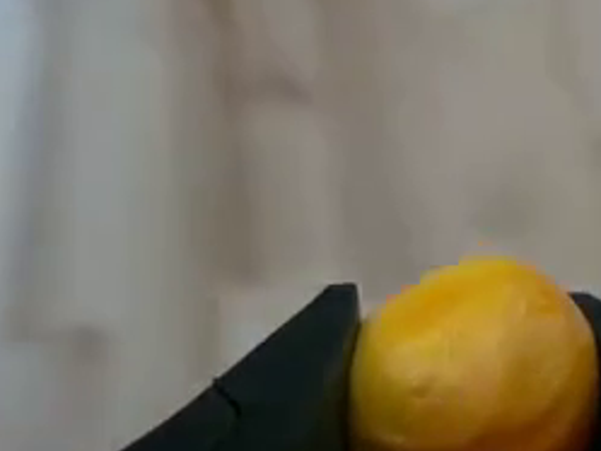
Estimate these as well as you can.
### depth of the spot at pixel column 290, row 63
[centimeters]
30.5 cm

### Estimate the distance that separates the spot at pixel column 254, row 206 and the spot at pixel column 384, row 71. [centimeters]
6.9 cm

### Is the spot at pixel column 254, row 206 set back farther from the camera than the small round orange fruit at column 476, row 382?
yes

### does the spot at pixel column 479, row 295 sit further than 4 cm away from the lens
yes

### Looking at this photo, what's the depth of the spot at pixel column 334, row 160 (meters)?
0.275 m

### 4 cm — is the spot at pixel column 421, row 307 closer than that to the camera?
no

